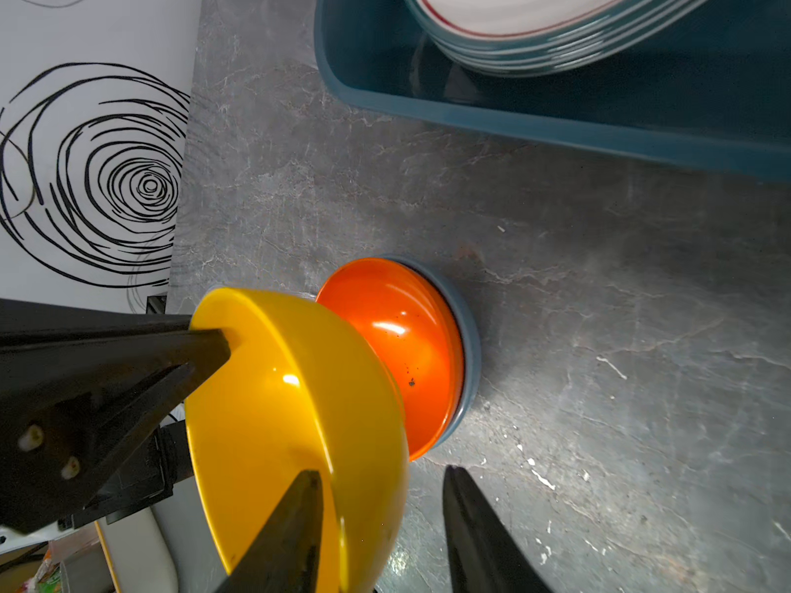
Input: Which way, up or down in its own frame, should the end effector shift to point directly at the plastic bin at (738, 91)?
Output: Up
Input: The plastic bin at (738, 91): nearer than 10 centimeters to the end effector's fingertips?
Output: No
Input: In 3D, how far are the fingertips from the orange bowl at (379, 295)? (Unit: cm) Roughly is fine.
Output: 12 centimeters
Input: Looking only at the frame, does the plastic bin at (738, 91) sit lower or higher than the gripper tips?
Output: Higher
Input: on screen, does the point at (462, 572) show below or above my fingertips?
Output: Below
